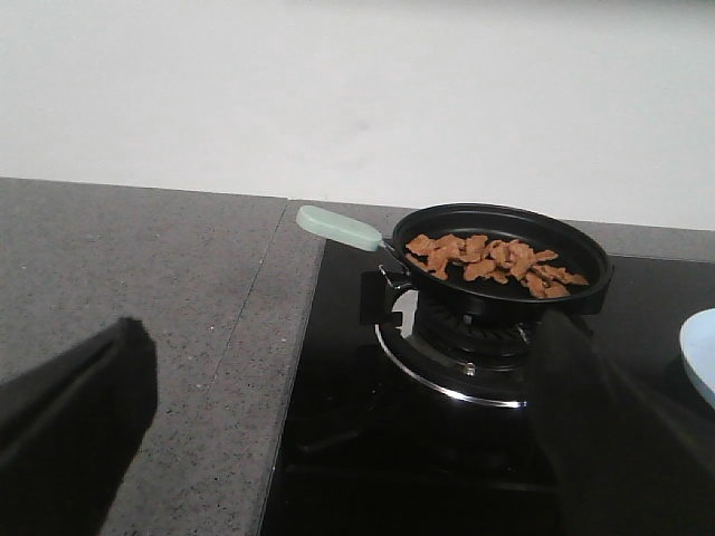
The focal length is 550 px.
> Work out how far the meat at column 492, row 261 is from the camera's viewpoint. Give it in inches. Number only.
17.2
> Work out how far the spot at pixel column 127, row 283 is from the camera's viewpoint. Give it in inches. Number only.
20.3
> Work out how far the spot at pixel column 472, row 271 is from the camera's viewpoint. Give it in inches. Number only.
16.9
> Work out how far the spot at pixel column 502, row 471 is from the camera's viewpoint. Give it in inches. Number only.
13.6
